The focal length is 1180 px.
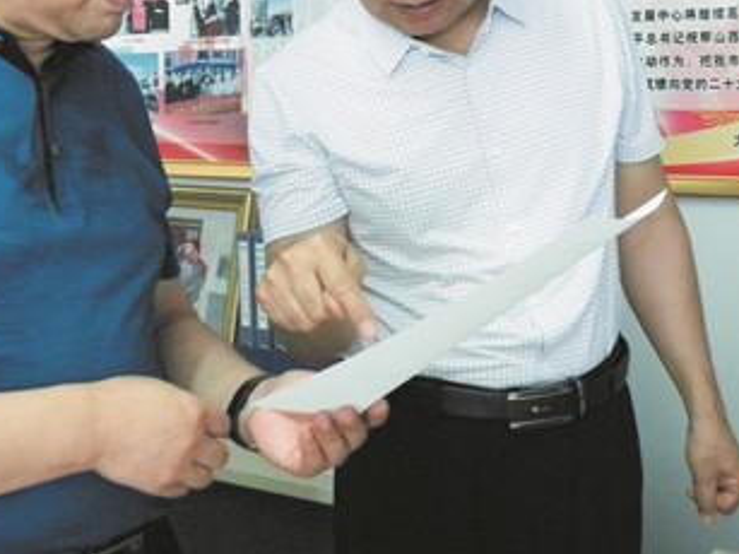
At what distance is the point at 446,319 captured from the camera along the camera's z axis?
32.3 inches

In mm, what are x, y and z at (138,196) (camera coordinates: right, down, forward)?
(-225, -79, 1138)

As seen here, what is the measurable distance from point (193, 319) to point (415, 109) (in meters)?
0.40

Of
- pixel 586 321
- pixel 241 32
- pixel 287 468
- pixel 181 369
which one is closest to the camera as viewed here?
pixel 287 468

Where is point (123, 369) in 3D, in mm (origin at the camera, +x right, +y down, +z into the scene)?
(-229, 85, 1100)

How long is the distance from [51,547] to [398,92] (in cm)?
71

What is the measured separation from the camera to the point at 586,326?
147 centimetres

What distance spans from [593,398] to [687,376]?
164mm

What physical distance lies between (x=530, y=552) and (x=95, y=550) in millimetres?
572

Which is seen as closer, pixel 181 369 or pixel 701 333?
pixel 181 369

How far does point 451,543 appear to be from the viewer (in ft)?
4.77

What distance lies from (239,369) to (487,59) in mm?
539

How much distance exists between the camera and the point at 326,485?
1.97m

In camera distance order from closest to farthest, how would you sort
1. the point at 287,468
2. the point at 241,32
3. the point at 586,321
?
the point at 287,468
the point at 586,321
the point at 241,32

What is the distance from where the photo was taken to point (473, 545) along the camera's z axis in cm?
145

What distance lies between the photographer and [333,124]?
1484 millimetres

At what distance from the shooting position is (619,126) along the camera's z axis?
1.53 metres

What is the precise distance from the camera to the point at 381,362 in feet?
2.64

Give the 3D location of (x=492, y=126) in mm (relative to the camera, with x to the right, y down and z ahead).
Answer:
(153, -189, 1469)

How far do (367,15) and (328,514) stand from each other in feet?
3.29

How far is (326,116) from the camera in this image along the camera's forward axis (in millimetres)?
1489

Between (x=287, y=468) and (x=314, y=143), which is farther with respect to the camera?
(x=314, y=143)

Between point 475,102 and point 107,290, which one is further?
point 475,102
